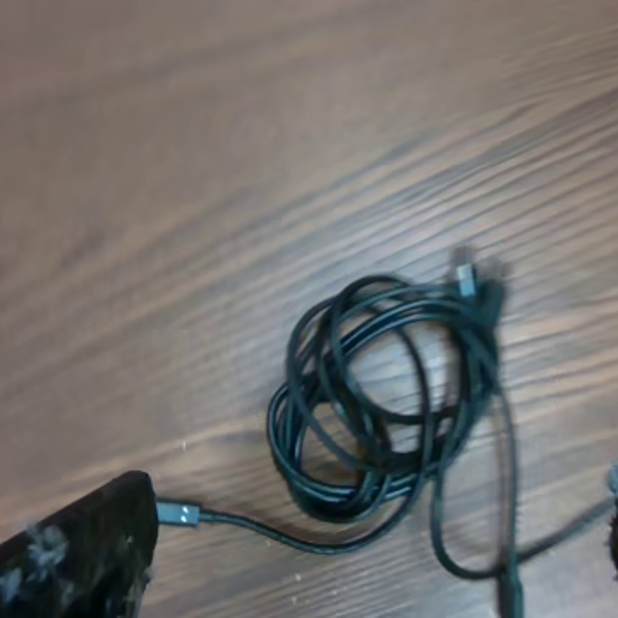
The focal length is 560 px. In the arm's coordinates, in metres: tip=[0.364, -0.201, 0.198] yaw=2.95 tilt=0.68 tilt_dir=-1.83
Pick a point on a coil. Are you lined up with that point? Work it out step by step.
Coil: pixel (376, 412)
Going straight down, the gripper lands at: (367, 459)
Error right in the image ≈ 0.005 m
Error up in the image ≈ 0.022 m
Image right, in the arm's axes = (cos(yaw), sin(yaw)) = (cos(2.95), sin(2.95)) = (-0.982, 0.190)
Image up, in the arm's axes = (-sin(yaw), cos(yaw)) = (-0.190, -0.982)
Move = error right · image right + error up · image up = 0.005 · (-0.982, 0.190) + 0.022 · (-0.190, -0.982) = (-0.009, -0.021) m
New position = tip + move = (0.364, -0.201) + (-0.009, -0.021) = (0.355, -0.222) m
Distance to move = √((-0.009)² + (-0.021)²) = 0.023 m
Lined up (within 0.02 m)? 0.023 ≥ 0.02, so no
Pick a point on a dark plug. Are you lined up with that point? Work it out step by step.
Dark plug: pixel (488, 296)
Going straight down, the gripper lands at: (367, 459)
Error right in the image ≈ 0.062 m
Error up in the image ≈ 0.084 m
Image right, in the arm's axes = (cos(yaw), sin(yaw)) = (cos(2.95), sin(2.95)) = (-0.982, 0.190)
Image up, in the arm's axes = (-sin(yaw), cos(yaw)) = (-0.190, -0.982)
Move = error right · image right + error up · image up = 0.062 · (-0.982, 0.190) + 0.084 · (-0.190, -0.982) = (-0.077, -0.071) m
New position = tip + move = (0.364, -0.201) + (-0.077, -0.071) = (0.287, -0.272) m
Distance to move = √((-0.077)² + (-0.071)²) = 0.105 m
Lined up (within 0.02 m)? 0.105 ≥ 0.02, so no
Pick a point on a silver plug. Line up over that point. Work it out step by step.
Silver plug: pixel (181, 514)
Going straight down, the gripper lands at: (367, 459)
Error right in the image ≈ -0.089 m
Error up in the image ≈ -0.028 m
Image right, in the arm's axes = (cos(yaw), sin(yaw)) = (cos(2.95), sin(2.95)) = (-0.982, 0.190)
Image up, in the arm's axes = (-sin(yaw), cos(yaw)) = (-0.190, -0.982)
Move = error right · image right + error up · image up = -0.089 · (-0.982, 0.190) + (-0.028) · (-0.190, -0.982) = (0.093, 0.011) m
New position = tip + move = (0.364, -0.201) + (0.093, 0.011) = (0.457, -0.190) m
Distance to move = √(0.093² + 0.011²) = 0.094 m
Lined up before the move (within 0.02 m)? 0.094 ≥ 0.02, so no
